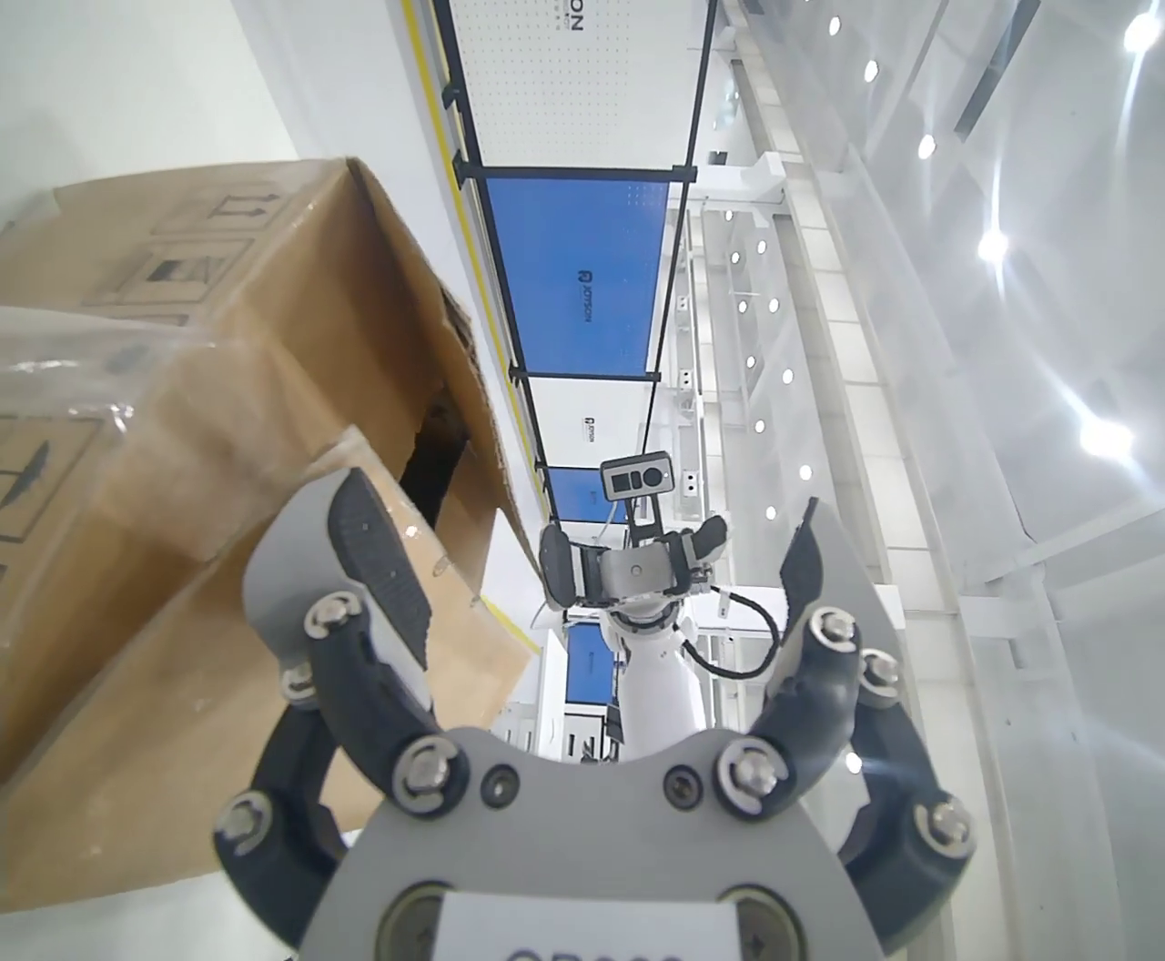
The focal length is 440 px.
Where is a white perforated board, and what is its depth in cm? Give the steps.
Pixel: (568, 81)
Edge pixels: (466, 84), (695, 84)
Apparent span = 695 - 466 = 229 px
Real span ≈ 98.3 cm
Depth = focal length × real span / apparent span = 440 × 98.3 / 229 = 188.9 cm
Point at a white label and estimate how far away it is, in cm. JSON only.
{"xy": [479, 925], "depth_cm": 4.5}
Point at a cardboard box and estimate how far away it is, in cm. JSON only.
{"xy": [273, 308], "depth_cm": 13.5}
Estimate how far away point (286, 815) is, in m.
0.064
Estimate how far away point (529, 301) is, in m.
2.732
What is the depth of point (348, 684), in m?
0.069
